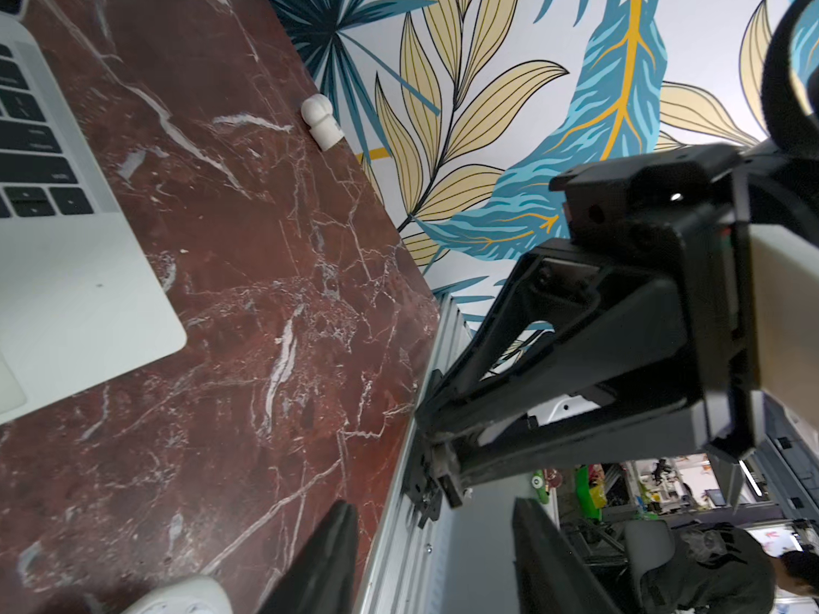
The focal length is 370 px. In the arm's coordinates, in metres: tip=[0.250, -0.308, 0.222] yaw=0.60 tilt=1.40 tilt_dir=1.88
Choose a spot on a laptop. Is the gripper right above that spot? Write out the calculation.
Laptop: at (43, 310)
Spot straight below the gripper: (58, 591)
Error right in the image: about -0.076 m
Error up in the image: about 0.104 m
Image right, in the arm's axes = (cos(yaw), sin(yaw)) = (cos(0.60), sin(0.60)) = (0.825, 0.565)
Image up, in the arm's axes = (-sin(yaw), cos(yaw)) = (-0.565, 0.825)
Move = error right * image right + error up * image up = -0.076 * (0.825, 0.565) + 0.104 * (-0.565, 0.825) = (-0.121, 0.043) m
Goal = tip + move = (0.250, -0.308) + (-0.121, 0.043) = (0.129, -0.265) m
Distance to move = sqrt((-0.121)^2 + 0.043^2) = 0.128 m
Lined up (within 0.02 m)? 0.128 >= 0.02, so no
